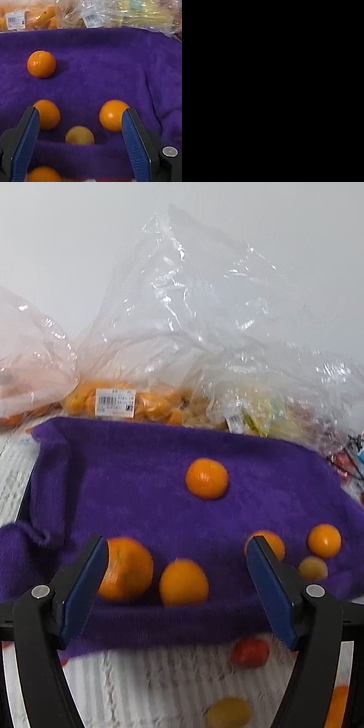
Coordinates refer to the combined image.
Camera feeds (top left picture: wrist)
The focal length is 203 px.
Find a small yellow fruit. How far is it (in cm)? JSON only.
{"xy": [80, 135], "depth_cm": 18.0}
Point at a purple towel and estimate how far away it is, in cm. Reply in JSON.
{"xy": [103, 54], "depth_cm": 31.3}
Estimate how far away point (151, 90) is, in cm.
23.4
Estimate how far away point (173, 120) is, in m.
0.174
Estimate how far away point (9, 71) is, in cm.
30.6
